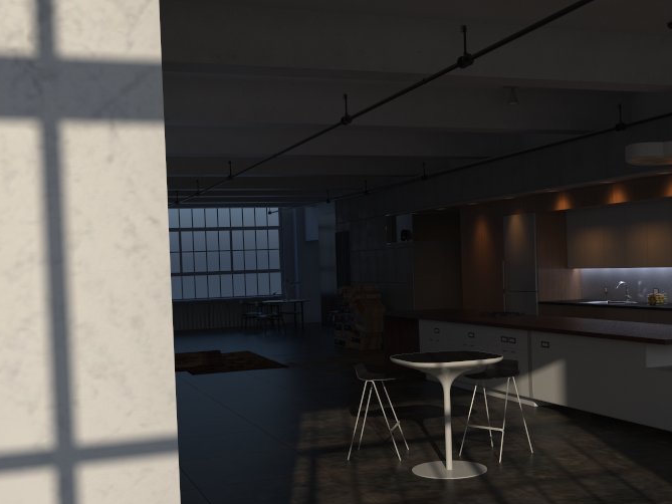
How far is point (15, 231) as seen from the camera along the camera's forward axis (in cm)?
160

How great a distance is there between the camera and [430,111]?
11.5m

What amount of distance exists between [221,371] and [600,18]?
29.3ft

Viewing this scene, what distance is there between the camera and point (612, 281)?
1334 cm

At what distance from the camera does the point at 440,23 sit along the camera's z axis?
8.32 meters

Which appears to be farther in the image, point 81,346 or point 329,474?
point 329,474

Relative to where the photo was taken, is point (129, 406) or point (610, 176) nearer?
point (129, 406)

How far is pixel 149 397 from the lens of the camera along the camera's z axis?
1669 mm

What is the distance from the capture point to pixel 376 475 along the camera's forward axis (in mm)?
7205

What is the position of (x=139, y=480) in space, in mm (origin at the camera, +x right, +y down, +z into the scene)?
(-368, 428, 1659)

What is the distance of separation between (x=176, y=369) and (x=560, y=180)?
7.32 meters

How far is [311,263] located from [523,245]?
13.7m

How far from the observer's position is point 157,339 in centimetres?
168

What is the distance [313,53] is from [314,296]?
19.6 metres

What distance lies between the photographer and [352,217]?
20.2m

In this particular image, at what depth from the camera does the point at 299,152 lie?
45.7ft

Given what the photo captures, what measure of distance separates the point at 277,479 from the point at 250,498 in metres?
0.59

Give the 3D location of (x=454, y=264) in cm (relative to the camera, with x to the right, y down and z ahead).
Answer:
(234, 25, 1747)

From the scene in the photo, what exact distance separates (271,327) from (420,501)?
18.9 m

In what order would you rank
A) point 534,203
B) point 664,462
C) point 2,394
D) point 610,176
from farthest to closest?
point 534,203 > point 610,176 > point 664,462 > point 2,394

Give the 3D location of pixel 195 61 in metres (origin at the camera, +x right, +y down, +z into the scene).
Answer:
(-1.17, -1.59, 7.56)

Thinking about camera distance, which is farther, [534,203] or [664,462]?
[534,203]

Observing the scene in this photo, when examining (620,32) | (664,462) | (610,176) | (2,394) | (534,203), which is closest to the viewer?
(2,394)
